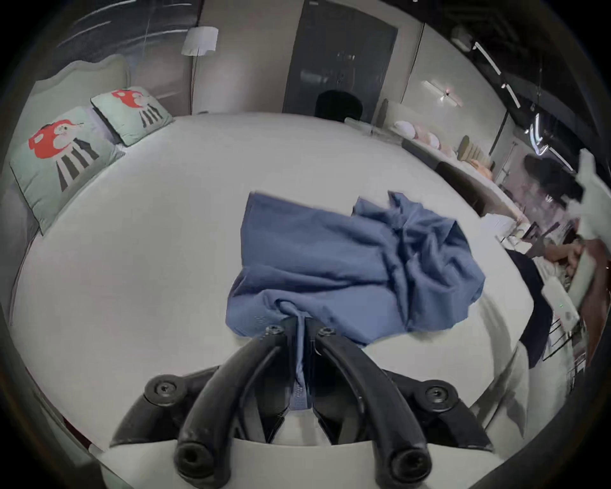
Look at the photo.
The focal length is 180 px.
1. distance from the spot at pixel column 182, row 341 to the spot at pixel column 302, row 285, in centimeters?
Straight-line distance, the spot at pixel column 182, row 341 to the spot at pixel column 302, row 285: 13.1 centimeters.
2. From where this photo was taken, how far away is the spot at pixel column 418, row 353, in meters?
From the lens, the spot at pixel column 418, row 353 is about 0.159 meters away.
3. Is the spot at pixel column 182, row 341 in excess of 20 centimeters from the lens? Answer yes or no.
No.
